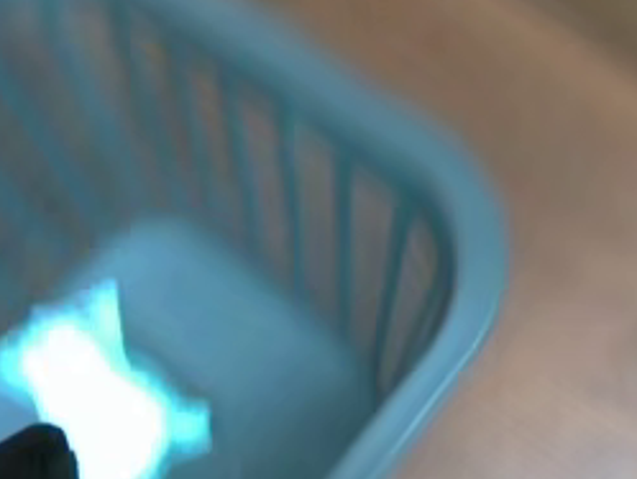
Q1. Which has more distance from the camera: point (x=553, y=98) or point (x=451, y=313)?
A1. point (x=553, y=98)

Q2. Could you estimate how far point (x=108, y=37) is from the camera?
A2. 0.441 m

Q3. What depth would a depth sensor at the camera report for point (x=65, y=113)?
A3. 0.484 m

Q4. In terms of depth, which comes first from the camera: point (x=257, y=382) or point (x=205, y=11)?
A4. point (x=205, y=11)

